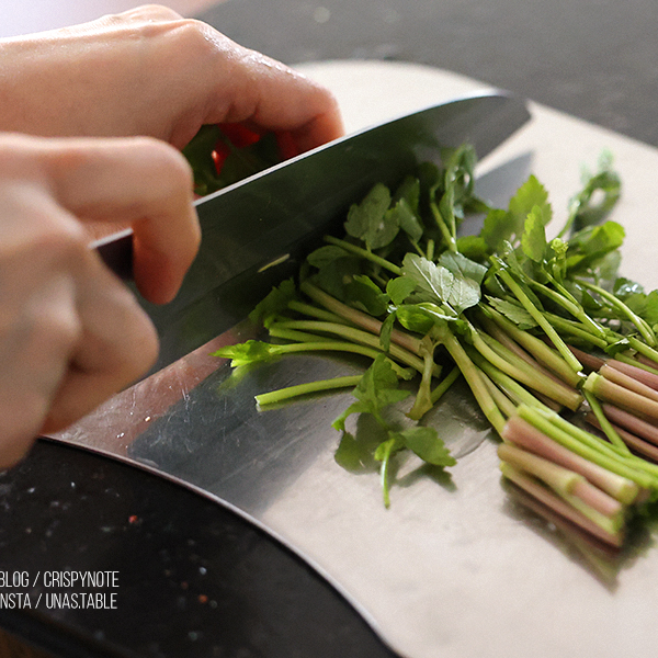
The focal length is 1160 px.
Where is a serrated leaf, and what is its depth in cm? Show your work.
Location: (440, 284)
Edge pixels: (403, 263), (476, 303)
Span in the image = √((476 - 403)² + (303 - 263)²) = 83 px
Physical span ≈ 2.8 cm
Depth = focal length · physical span / span in the image = 1160 · 2.8 / 83 = 39.1 cm
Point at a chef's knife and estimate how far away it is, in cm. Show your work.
Location: (302, 213)
Edge pixels: (147, 308), (496, 91)
Span in the image = √((496 - 147)² + (308 - 91)²) = 411 px
Physical span ≈ 14.6 cm
Depth = focal length · physical span / span in the image = 1160 · 14.6 / 411 = 41.2 cm
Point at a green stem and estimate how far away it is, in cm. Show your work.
Location: (356, 338)
Edge pixels: (275, 322), (438, 366)
Span in the image = √((438 - 275)² + (366 - 322)²) = 169 px
Physical span ≈ 5.8 cm
Depth = focal length · physical span / span in the image = 1160 · 5.8 / 169 = 39.8 cm
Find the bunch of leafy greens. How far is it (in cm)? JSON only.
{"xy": [531, 339], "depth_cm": 38.9}
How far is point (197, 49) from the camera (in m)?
0.411
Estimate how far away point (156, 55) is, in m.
0.407
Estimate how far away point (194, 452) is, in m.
0.375
